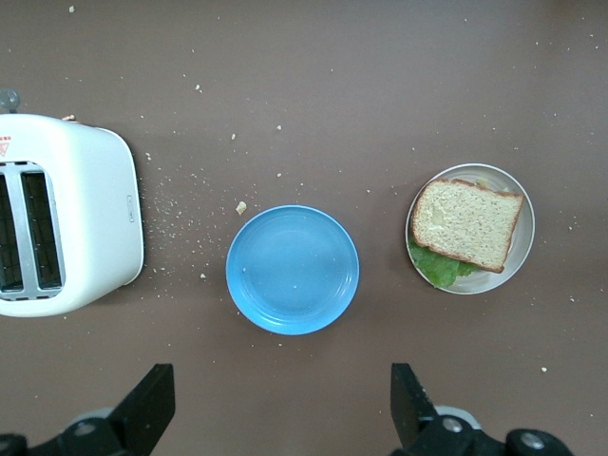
Query: Can you tell how far the spot at 296,251 is from the camera? (in cm)
Result: 56.0 centimeters
Query: What distance is there between the spot at 296,251 and the spot at 328,436? (in cm)
Result: 31.8 centimeters
Query: Tell me the distance from the viewpoint to the spot at 593,64. (in cm)
Result: 54.1 centimeters
Query: what is distance of the spot at 105,32 to the camera
(in cm)
Result: 51.7 centimeters
Query: Of the spot at 328,436 and the spot at 3,149, which lies nearer to the camera?
Result: The spot at 3,149
Query: Looking at this photo, what's the depth of the spot at 538,186? (in cm)
Result: 56.4 centimeters
Query: what is distance of the spot at 467,307 to the camera
(in cm)
Result: 58.6 centimeters
